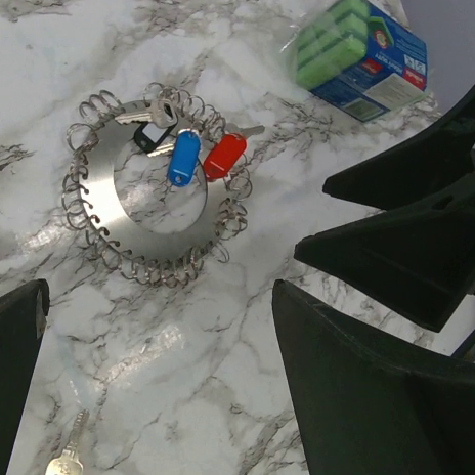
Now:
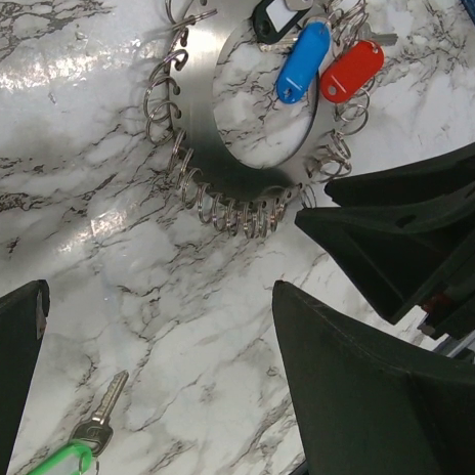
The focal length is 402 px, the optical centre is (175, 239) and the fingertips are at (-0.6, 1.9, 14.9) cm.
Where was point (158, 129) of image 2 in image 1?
[78, 219]
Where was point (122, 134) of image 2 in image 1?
[53, 226]
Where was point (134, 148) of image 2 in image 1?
[63, 234]
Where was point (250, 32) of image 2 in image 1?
[137, 147]
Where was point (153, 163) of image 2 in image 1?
[79, 242]
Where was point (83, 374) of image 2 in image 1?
[49, 412]
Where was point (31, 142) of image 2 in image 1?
out of view
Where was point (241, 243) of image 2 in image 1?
[169, 294]
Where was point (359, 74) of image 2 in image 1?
[231, 156]
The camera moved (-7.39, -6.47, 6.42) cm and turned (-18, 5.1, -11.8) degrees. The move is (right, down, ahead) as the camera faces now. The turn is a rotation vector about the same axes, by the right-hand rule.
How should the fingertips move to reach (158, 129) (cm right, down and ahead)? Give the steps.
Same point in image 1: (78, 219)
Lens distortion: small
Without the rotation = (78, 219) rotated by (18, -5.1, 11.8) degrees = (51, 58)
Shift in x = 51 - 158 = -107 px
Pixels from centre = 51 - 175 = -124 px
Depth = (focal length * move right - pixels from centre * move ahead) / shift = (402 * (-7.39) - (-124) * 6.42) / (-107) = (-2970.78 - (-796.08)) / (-107) = -2174.7 / (-107) = 20.3 cm
Right of the camera = (x - centre x) * depth / focal length = (158 - 175) * 20.3 / 402 = -0.9 cm
Down from the camera = (y - centre y) * depth / focal length = (129 - 239) * 20.3 / 402 = -5.6 cm
From the fingertips = (right, down, depth) - fingertips = (-0.9, -5.6, 20.3) - (-0.6, 1.9, 14.9) = (-0.3, -7.5, 5.4) cm
Would the fingertips close on that exact spot? no
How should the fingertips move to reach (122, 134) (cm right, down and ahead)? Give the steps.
Same point in image 1: (53, 226)
Lens distortion: small
Without the rotation = (53, 226) rotated by (18, -5.1, 11.8) degrees = (22, 60)
Shift in x = 22 - 122 = -100 px
Pixels from centre = 22 - 175 = -153 px
Depth = (focal length * move right - pixels from centre * move ahead) / shift = (402 * (-7.39) - (-153) * 6.42) / (-100) = (-2970.78 - (-982.26)) / (-100) = -1988.52 / (-100) = 19.9 cm
Right of the camera = (x - centre x) * depth / focal length = (122 - 175) * 19.9 / 402 = -2.6 cm
Down from the camera = (y - centre y) * depth / focal length = (134 - 239) * 19.9 / 402 = -5.2 cm
From the fingertips = (right, down, depth) - fingertips = (-2.6, -5.2, 19.9) - (-0.6, 1.9, 14.9) = (-2.0, -7.1, 5.0) cm
Would the fingertips close on that exact spot? no
